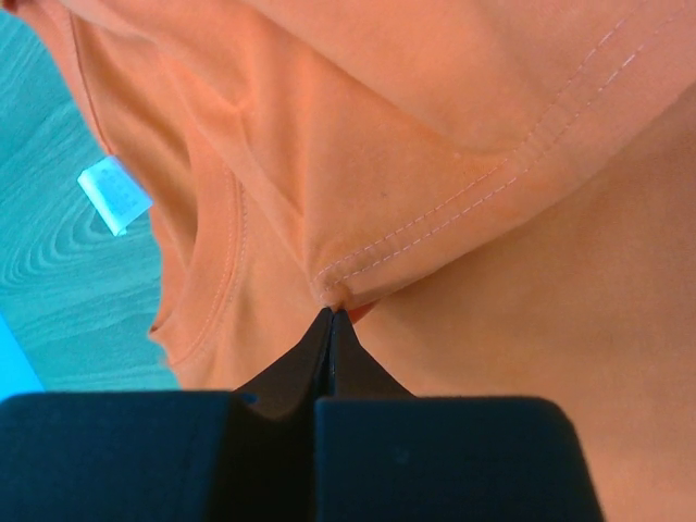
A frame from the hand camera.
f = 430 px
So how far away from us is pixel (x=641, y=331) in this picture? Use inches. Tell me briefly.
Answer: Somewhere near 4.8 inches.
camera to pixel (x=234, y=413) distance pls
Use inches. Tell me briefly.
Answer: Around 1.4 inches.
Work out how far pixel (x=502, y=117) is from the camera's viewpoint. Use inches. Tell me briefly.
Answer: Somewhere near 4.6 inches.
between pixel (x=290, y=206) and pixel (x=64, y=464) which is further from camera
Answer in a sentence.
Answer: It's pixel (x=290, y=206).
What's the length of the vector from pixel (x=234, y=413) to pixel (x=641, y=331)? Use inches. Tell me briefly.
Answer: Estimated: 5.0 inches.
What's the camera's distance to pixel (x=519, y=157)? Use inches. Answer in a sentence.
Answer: That's 4.7 inches.
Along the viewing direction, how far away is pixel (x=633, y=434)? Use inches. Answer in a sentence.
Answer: Pixel (x=633, y=434) sits about 5.3 inches away.
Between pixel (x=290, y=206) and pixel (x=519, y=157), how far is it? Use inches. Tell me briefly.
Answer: About 3.2 inches apart.
